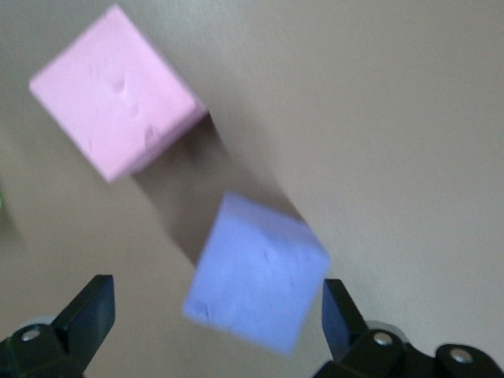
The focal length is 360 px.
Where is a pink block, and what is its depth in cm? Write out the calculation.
Pixel: (108, 90)
Opposite edges: (70, 137), (160, 59)
Apparent span = √((160 − 70)² + (137 − 59)²) = 119 px
True span ≈ 5.9 cm
Distance from the camera = focal length × true span / apparent span = 360 × 5.9 / 119 = 17.8 cm
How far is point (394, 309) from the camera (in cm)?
25.0
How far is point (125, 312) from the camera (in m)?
0.249
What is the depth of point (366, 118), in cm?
23.6
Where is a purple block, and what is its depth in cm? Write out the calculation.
Pixel: (263, 264)
Opposite edges: (203, 253), (314, 297)
Apparent span = √((314 − 203)² + (297 − 253)²) = 119 px
True span ≈ 6.3 cm
Distance from the camera = focal length × true span / apparent span = 360 × 6.3 / 119 = 19.1 cm
